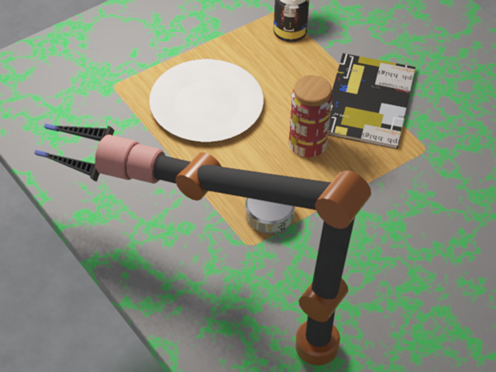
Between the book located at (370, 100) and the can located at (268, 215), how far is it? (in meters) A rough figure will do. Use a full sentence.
The distance from the can located at (268, 215) to the book located at (370, 100) is 0.4 m.

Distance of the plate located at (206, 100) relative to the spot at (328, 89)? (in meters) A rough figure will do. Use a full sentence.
Taking depth into account, the spot at (328, 89) and the plate located at (206, 100) are 0.3 m apart.

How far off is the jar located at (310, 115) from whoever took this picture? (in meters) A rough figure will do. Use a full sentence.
Measured from the camera, the jar located at (310, 115) is 1.9 m away.

